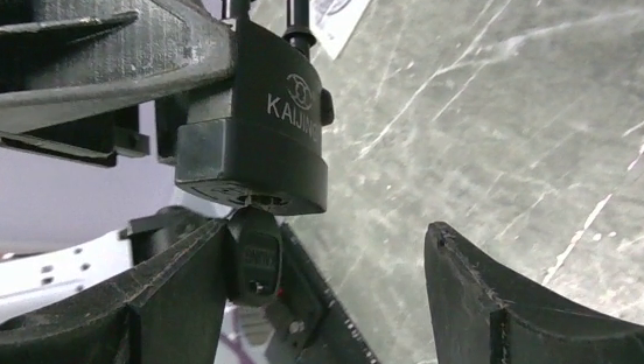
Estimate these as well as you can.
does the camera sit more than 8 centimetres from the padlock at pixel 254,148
yes
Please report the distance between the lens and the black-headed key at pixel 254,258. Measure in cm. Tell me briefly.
I'd estimate 14.5 centimetres.
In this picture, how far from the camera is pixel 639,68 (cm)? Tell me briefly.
About 26.9 centimetres from the camera.
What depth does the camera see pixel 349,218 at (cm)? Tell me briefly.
About 46.0 centimetres.
